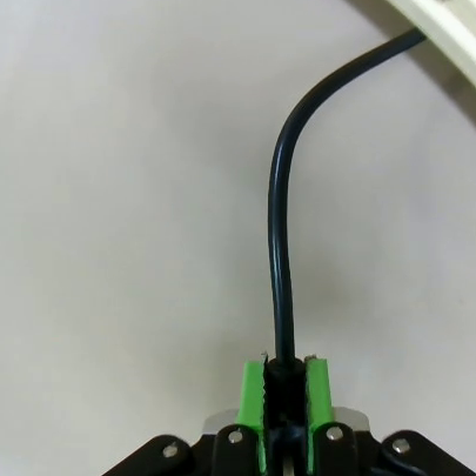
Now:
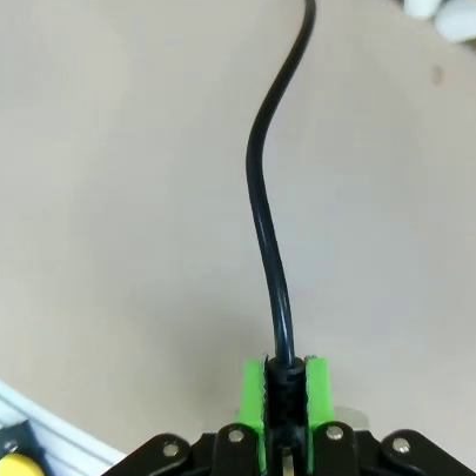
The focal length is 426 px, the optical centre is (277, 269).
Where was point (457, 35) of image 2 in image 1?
out of view
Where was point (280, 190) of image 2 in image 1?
out of view
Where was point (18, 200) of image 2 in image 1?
[39, 405]
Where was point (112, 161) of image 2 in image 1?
[154, 414]
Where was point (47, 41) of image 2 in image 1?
[79, 203]
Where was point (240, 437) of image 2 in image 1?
on the gripper
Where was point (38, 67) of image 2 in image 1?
[64, 243]
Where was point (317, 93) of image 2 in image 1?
[429, 403]
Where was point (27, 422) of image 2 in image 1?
hidden
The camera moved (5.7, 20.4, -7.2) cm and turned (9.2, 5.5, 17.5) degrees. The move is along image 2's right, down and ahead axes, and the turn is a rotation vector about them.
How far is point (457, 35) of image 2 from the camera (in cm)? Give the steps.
In image 1: out of view, so can't triangulate
Depth by eye: about 28.5 cm
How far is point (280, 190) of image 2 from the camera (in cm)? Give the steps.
In image 1: out of view, so can't triangulate
Depth by eye: about 27.9 cm
